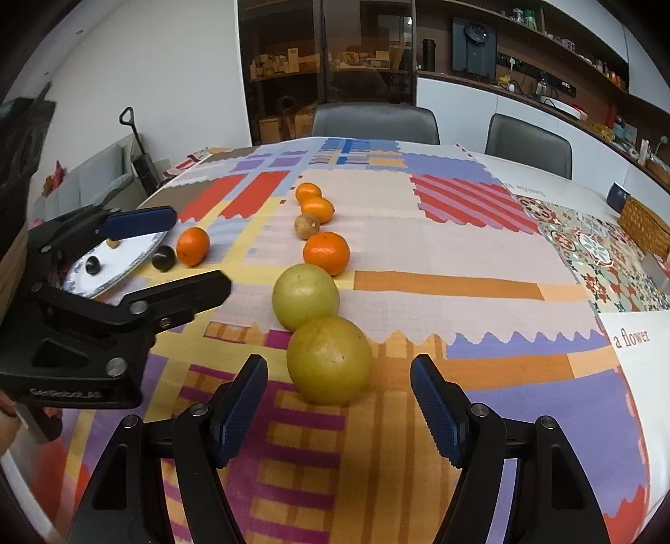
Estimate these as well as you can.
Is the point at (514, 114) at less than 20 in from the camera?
no
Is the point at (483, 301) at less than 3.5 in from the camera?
no
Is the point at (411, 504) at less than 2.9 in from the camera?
no
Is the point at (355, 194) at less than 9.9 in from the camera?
no
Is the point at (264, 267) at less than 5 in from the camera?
no
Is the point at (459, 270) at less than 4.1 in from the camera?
no
